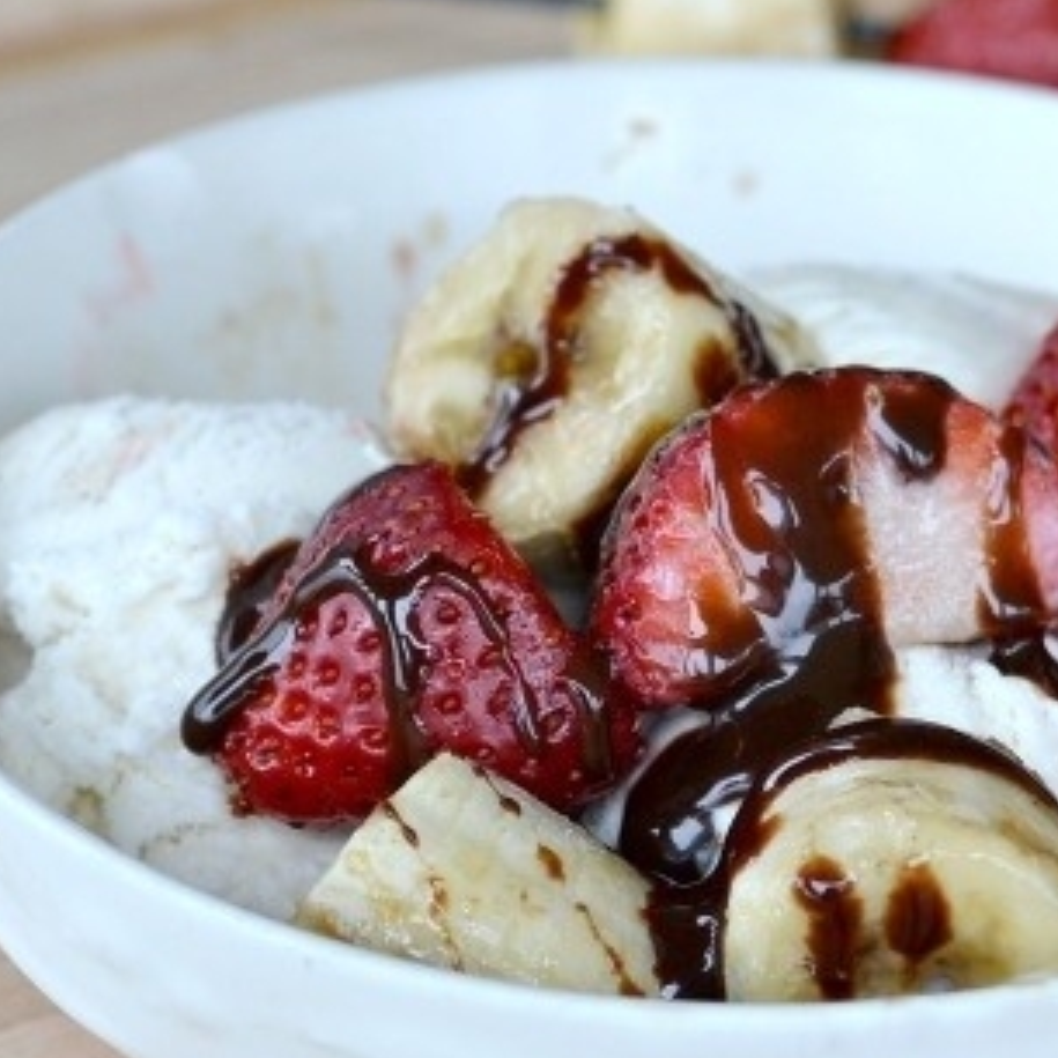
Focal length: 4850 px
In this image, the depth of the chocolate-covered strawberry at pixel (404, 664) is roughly 383 mm.
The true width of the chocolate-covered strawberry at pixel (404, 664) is 31 mm.
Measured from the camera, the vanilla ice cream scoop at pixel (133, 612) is 406 mm away.
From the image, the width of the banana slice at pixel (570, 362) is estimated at 31 mm.
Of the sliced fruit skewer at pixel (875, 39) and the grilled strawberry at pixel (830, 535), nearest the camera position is the grilled strawberry.
